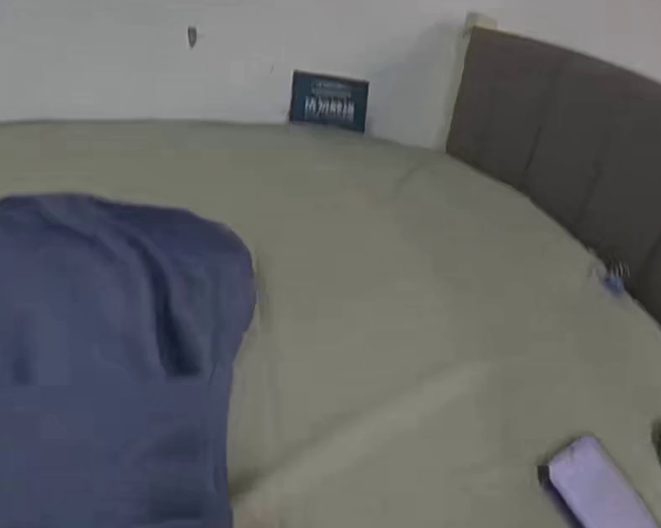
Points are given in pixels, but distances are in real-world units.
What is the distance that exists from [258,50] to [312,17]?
0.465 ft

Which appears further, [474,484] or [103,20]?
[103,20]

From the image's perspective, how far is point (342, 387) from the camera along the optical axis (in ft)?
1.076

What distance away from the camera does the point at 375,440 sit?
0.294 meters

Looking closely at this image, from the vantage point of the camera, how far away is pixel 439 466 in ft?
0.957

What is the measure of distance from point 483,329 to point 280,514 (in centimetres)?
27.3

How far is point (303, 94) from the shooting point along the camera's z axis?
106.8cm

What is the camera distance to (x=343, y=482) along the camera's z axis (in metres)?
0.261

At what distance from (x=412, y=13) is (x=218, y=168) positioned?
0.670 meters

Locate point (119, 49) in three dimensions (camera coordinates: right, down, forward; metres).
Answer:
(-0.394, -0.478, 0.903)

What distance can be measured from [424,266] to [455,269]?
0.036m

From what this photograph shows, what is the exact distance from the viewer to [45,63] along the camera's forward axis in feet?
2.813

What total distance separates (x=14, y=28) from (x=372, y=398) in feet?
3.312

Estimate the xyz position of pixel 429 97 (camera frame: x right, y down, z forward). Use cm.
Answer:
(25.4, -39.6, 113.4)

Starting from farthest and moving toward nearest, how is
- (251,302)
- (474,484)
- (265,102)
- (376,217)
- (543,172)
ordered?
(265,102) > (543,172) > (376,217) > (251,302) > (474,484)

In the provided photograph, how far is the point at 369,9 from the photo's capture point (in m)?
1.014

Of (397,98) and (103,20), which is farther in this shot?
(397,98)

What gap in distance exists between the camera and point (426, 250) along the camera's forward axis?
1.810ft

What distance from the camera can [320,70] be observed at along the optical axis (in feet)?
3.453

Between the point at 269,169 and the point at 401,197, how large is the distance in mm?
194

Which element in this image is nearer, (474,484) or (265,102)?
(474,484)

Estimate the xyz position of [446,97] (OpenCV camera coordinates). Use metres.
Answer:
(0.297, -0.398, 1.135)

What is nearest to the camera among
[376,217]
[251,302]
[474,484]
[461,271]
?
[474,484]
